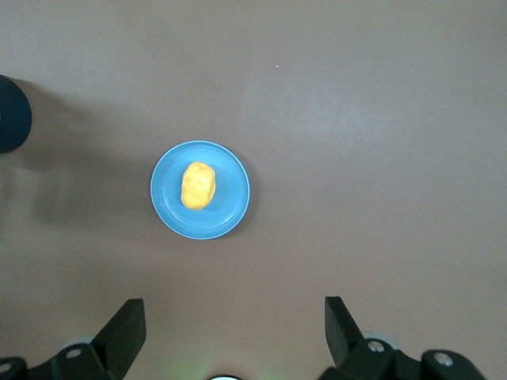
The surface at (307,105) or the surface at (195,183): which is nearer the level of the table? surface at (307,105)
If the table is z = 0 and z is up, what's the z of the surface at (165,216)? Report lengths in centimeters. 1.9
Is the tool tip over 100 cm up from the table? no
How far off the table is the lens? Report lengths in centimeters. 61.5
